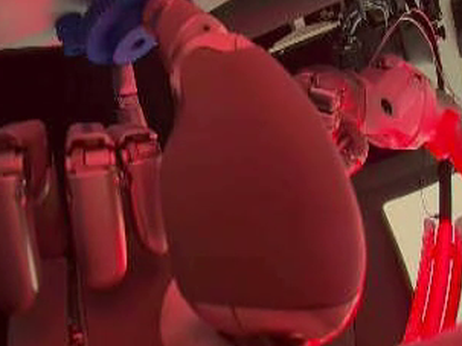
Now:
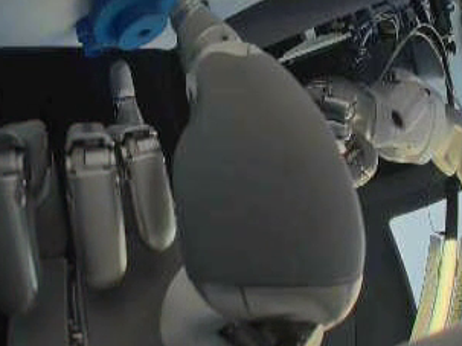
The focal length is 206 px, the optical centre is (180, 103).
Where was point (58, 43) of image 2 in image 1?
[41, 43]
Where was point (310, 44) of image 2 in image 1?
[299, 34]
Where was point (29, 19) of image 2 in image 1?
[9, 21]
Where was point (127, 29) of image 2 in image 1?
moved
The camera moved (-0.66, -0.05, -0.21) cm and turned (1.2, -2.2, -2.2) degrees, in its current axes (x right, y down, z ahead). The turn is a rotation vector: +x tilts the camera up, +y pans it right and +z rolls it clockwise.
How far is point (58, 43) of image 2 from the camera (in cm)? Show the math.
Same point in image 1: (41, 43)
Lens distortion: too large to triangulate
Depth ≈ 15.5 cm
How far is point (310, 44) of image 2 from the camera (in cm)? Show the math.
Same point in image 1: (299, 34)
Lens distortion: too large to triangulate
Depth ≈ 125.2 cm
